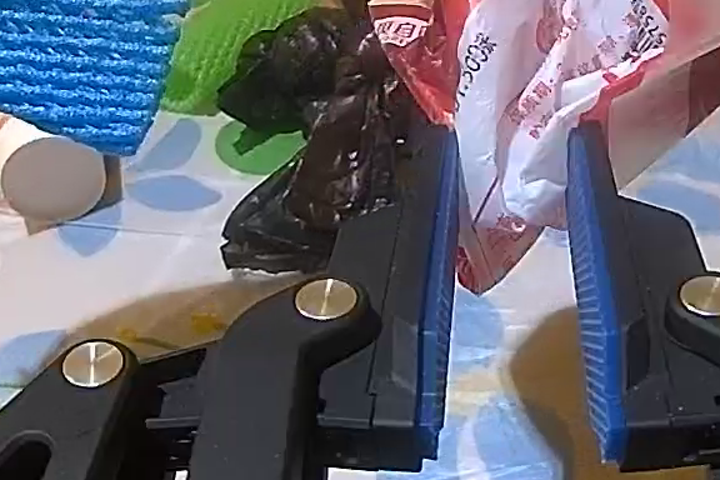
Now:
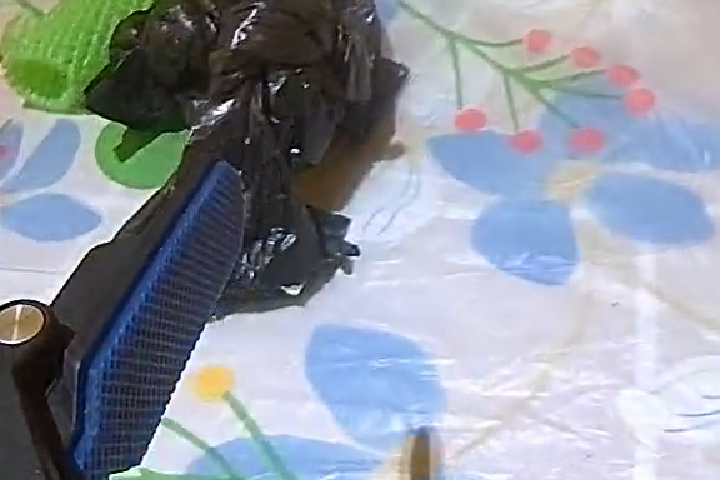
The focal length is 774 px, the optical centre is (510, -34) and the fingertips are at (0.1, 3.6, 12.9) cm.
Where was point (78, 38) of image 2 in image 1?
[207, 49]
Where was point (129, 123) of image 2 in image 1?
[249, 123]
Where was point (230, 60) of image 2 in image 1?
[354, 64]
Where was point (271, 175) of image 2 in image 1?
[381, 157]
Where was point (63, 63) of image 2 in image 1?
[193, 69]
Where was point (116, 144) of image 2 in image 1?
[235, 140]
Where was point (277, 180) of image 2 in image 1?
[385, 162]
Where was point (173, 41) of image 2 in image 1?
[298, 54]
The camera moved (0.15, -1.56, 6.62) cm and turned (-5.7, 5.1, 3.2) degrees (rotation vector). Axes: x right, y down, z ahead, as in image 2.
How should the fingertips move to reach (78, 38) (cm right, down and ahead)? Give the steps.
In image 1: (207, 49)
Lens distortion: too large to triangulate
Depth ≈ 30.8 cm
Right of the camera ≈ -19.5 cm
Down from the camera ≈ 3.2 cm
From the fingertips = (right, down, depth) - fingertips = (-19.5, 3.2, 30.8) - (0.1, 3.6, 12.9) = (-19.6, -0.4, 17.9) cm
If I closed now, would that point be between the fingertips? no
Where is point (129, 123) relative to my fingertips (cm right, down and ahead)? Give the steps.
In image 1: (249, 123)
Lens distortion: too large to triangulate
Depth ≈ 28.9 cm
Right of the camera ≈ -15.9 cm
Down from the camera ≈ 6.5 cm
From the fingertips = (right, down, depth) - fingertips = (-15.9, 6.5, 28.9) - (0.1, 3.6, 12.9) = (-16.0, 2.9, 16.0) cm
If I closed now, would that point be between the fingertips? no
